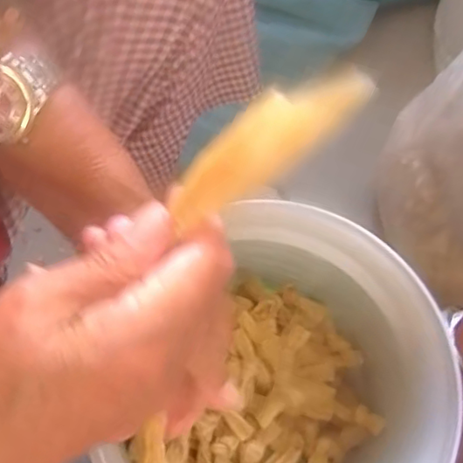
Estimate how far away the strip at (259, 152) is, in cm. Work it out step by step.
Opposite edges: (172, 225), (358, 69)
Real size ~ 7.6 cm
Size in the image = sqrt((358 - 172)**2 + (225 - 69)**2) = 243 px
Focal length ~ 580 px
Distance = focal length * real size / size in the image = 580 * 7.6 / 243 = 18.1 cm
